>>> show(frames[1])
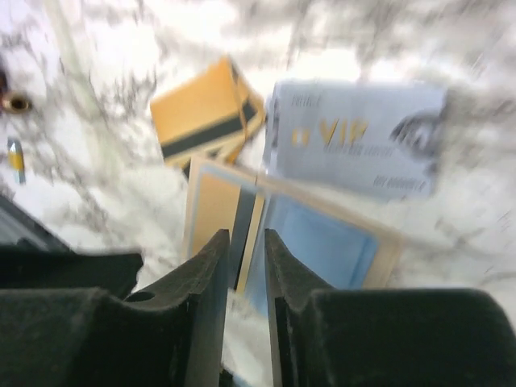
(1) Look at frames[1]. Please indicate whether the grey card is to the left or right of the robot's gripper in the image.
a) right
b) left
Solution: a)
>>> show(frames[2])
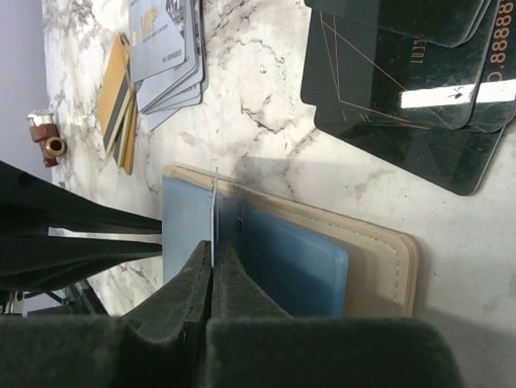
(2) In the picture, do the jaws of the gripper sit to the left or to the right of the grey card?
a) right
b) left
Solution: a)
